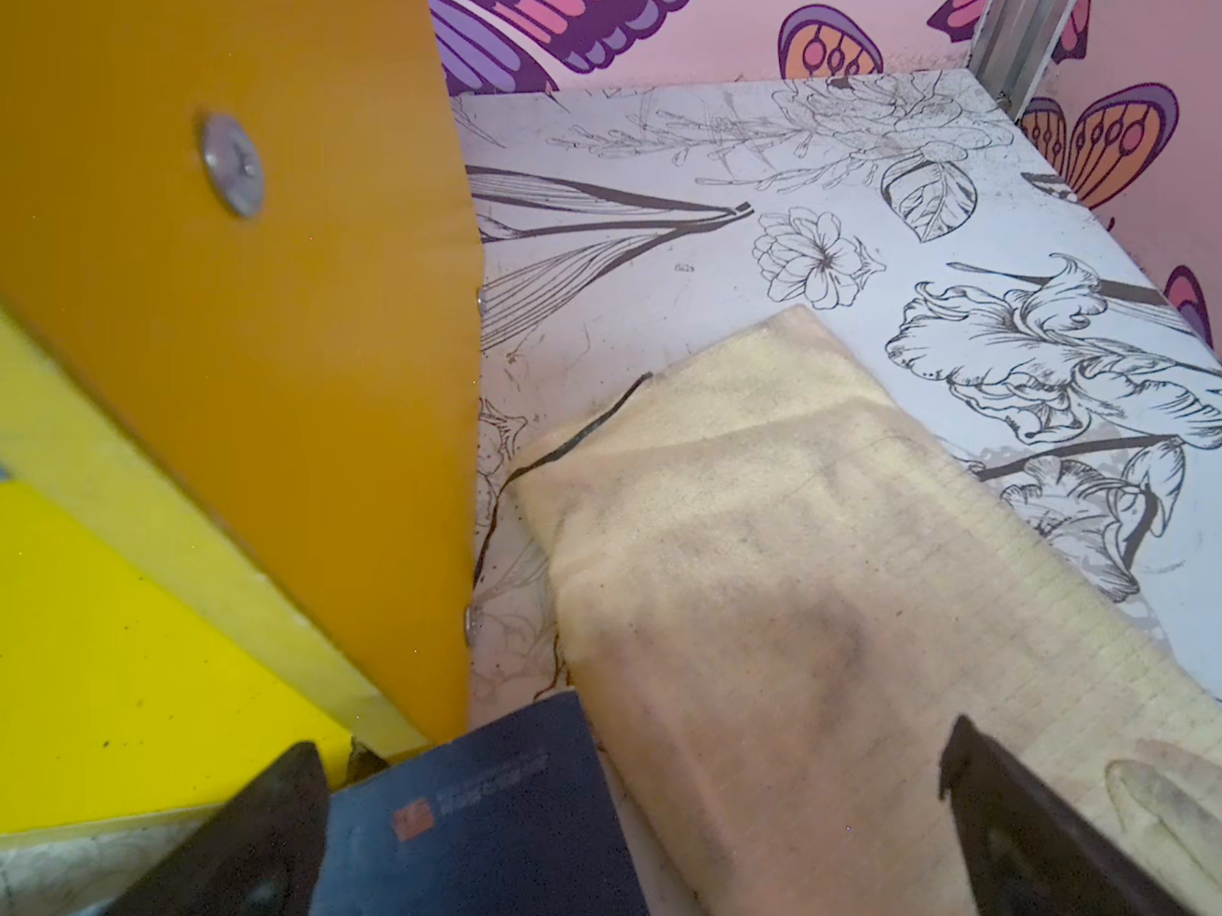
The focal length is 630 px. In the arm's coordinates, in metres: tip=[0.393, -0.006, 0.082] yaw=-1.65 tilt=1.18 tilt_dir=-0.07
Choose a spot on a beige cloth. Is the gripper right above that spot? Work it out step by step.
Beige cloth: pixel (773, 598)
Going straight down, the gripper lands at: (633, 834)
Offset right in the image ≈ 0.040 m
Offset up in the image ≈ 0.056 m
Image right, in the arm's axes = (cos(yaw), sin(yaw)) = (cos(-1.65), sin(-1.65)) = (-0.079, -0.997)
Image up, in the arm's axes = (-sin(yaw), cos(yaw)) = (0.997, -0.079)
Move = offset right × image right + offset up × image up = 0.040 × (-0.079, -0.997) + 0.056 × (0.997, -0.079) = (0.053, -0.044) m
Target = tip + move = (0.393, -0.006) + (0.053, -0.044) = (0.446, -0.050) m
Distance to move = √(0.053² + (-0.044)²) = 0.069 m
Lined up (within 0.02 m)? 0.069 ≥ 0.02, so no
